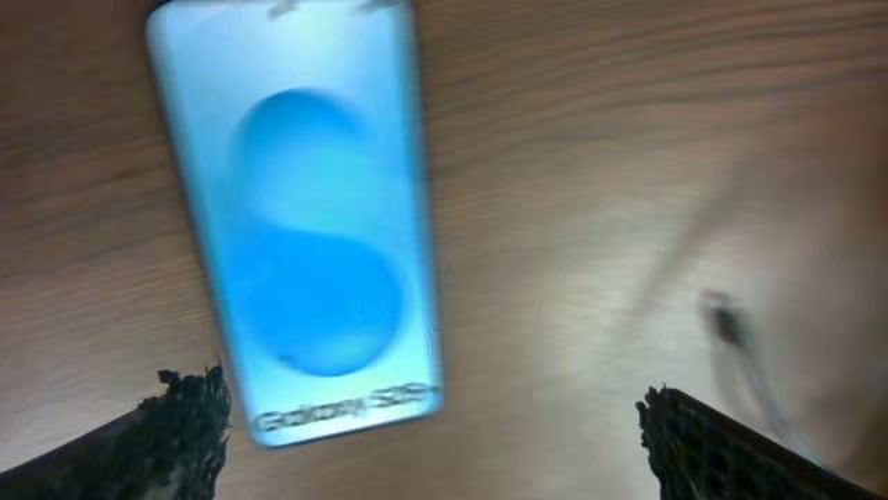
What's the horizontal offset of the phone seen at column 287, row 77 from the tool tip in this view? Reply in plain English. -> Just about 0.050 metres to the left.
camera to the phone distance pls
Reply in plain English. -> I'd estimate 0.146 metres.
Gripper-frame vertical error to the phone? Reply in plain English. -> Roughly 0.059 metres up.
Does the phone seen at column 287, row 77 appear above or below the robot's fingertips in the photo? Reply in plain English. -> In the photo, the phone seen at column 287, row 77 is above the robot's fingertips.
